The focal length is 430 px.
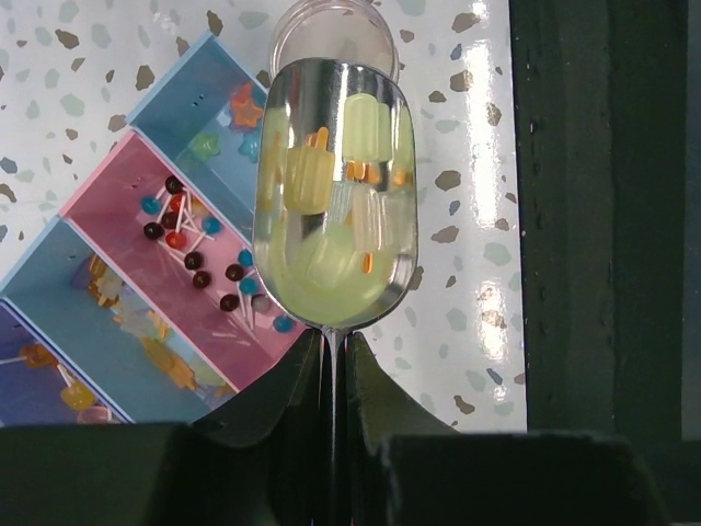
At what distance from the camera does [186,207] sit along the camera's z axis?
0.328 meters

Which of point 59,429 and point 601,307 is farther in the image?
point 601,307

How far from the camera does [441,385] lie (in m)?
0.338

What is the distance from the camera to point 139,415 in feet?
0.964

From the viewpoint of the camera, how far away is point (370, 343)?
339mm

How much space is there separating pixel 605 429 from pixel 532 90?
25.9 cm

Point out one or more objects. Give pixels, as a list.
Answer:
- clear cup [334, 26]

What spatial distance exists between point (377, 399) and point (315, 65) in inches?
3.89

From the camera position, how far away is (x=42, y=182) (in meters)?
0.348

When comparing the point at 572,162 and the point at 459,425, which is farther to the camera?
the point at 459,425

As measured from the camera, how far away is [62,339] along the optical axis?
0.966 ft

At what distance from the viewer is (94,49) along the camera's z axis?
1.082 ft

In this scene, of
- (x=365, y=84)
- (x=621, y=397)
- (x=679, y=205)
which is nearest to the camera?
(x=365, y=84)

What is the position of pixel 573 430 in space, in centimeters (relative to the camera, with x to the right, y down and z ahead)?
(16.7, 12.7, 32.8)

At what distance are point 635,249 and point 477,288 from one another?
115 millimetres

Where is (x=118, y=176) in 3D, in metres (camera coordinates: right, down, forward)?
(-0.158, -0.059, 0.280)

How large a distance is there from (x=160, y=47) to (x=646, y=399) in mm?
456

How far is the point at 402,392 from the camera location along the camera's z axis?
9.5 cm
